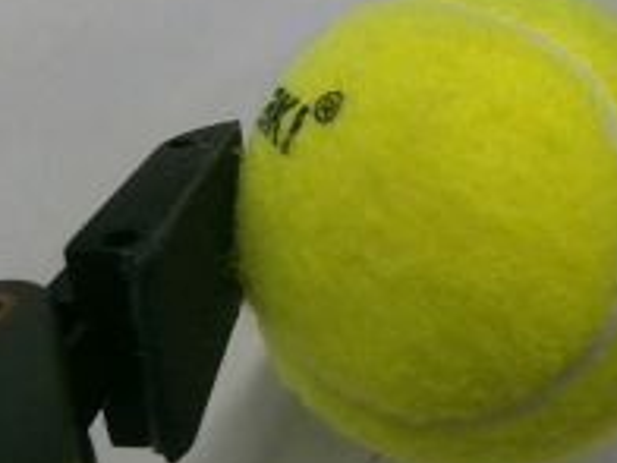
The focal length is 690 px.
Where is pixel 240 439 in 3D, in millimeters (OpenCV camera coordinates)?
(-12, 38, 128)

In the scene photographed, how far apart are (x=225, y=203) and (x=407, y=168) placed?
40 millimetres

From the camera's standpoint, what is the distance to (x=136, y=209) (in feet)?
0.273

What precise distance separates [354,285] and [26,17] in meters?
0.137

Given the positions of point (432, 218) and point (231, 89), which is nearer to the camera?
point (432, 218)

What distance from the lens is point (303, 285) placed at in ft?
0.230

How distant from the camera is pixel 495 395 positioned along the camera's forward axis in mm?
64

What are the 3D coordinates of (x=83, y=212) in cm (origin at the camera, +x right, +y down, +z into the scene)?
(-4.5, -0.4, 14.9)

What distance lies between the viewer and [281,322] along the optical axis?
7.6 centimetres

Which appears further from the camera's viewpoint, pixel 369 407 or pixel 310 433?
pixel 310 433

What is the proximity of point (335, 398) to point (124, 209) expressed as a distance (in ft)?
0.107

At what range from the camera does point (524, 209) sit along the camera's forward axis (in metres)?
0.059

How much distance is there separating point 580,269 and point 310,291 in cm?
2.7

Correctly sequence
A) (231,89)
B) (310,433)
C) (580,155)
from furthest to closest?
(231,89)
(310,433)
(580,155)

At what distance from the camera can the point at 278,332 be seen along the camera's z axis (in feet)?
0.254

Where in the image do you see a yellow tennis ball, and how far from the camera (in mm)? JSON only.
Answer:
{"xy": [476, 222], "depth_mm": 60}

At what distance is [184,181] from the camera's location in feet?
0.291

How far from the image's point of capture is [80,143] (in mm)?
156
